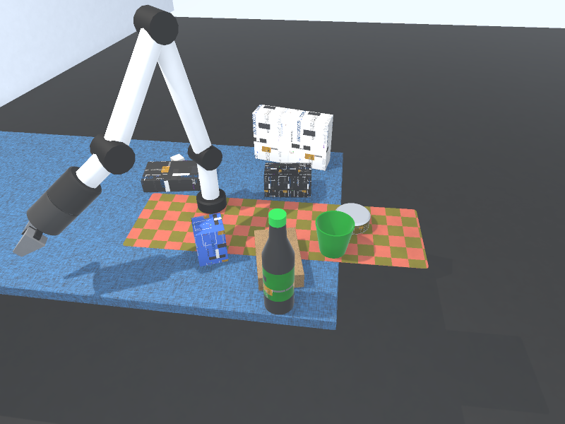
- How much distance separates the camera from point column 202, row 169?
[1] 62 cm
[2] 98 cm
[3] 39 cm
[4] 24 cm
- [2]
- Range to the bottle at pixel column 278, row 266?
[1] 289 cm
[2] 73 cm
[3] 145 cm
- [2]
- So which is further, the box at pixel column 292, row 136 or point column 376, row 130?
[1] the box at pixel column 292, row 136
[2] point column 376, row 130
- [2]
